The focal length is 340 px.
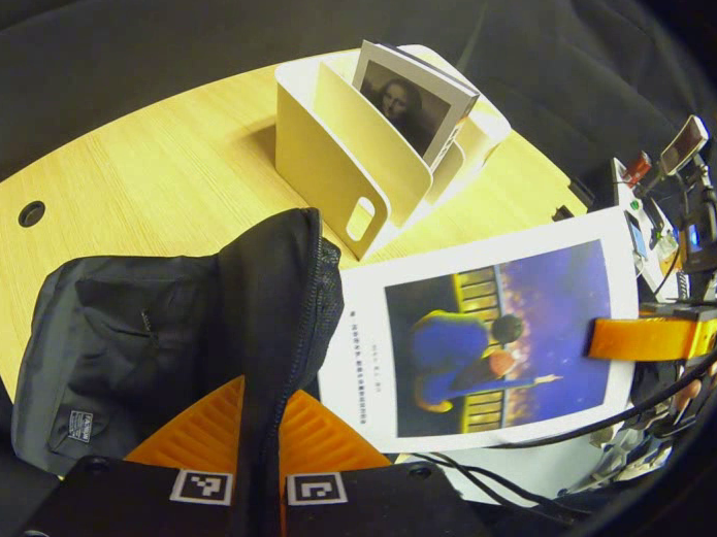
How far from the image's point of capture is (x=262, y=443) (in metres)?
0.089

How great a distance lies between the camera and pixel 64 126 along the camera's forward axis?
367 mm

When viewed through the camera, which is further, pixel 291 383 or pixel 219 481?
pixel 291 383

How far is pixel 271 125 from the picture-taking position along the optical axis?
53.9 cm

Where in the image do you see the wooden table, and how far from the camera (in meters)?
(134, 177), 0.425 meters

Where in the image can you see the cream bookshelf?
(335, 152)

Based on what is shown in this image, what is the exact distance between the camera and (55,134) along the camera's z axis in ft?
1.195

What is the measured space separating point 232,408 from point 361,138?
0.423 m

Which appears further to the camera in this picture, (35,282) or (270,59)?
(270,59)

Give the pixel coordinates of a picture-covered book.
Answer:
(485, 337)

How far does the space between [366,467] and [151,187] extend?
0.518m

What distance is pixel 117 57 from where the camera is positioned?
13.03 inches

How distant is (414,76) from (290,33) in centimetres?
42.1

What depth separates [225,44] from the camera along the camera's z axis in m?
0.473

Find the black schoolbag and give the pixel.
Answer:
(175, 332)

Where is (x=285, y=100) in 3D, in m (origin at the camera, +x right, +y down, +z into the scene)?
(-0.078, -0.240, 0.359)

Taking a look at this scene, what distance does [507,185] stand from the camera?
2.138ft

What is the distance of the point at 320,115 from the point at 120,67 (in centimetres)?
37.3

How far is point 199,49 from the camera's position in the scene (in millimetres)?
445

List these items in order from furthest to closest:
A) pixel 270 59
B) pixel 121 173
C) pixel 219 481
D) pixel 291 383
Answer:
pixel 270 59, pixel 121 173, pixel 291 383, pixel 219 481

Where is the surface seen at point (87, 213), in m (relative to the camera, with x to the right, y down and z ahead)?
(-0.411, -0.098, 0.376)
